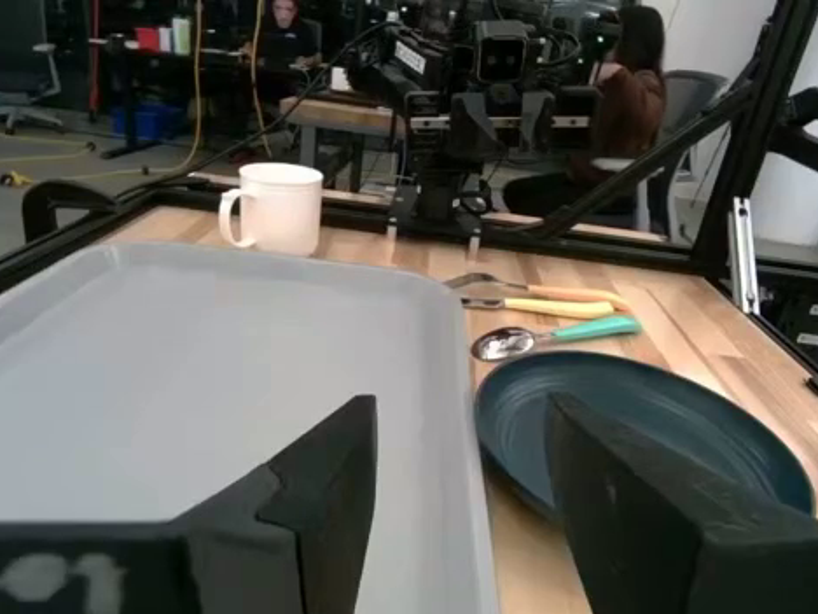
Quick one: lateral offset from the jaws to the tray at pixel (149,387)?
19.1 cm left.

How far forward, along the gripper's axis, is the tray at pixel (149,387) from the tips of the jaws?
24.8 cm.

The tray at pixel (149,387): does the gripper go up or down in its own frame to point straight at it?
Down.

